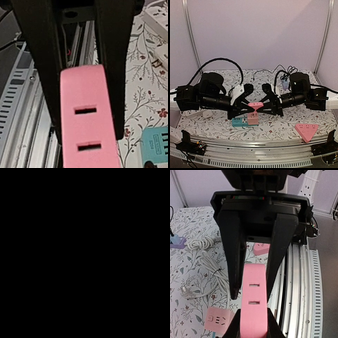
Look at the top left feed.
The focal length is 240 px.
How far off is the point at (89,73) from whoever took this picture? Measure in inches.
3.4 inches
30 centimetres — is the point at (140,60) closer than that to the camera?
No
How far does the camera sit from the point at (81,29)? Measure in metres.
0.574 metres
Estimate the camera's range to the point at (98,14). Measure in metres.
0.092 metres
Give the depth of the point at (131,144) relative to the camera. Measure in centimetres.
37.5 centimetres
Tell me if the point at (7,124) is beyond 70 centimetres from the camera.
No
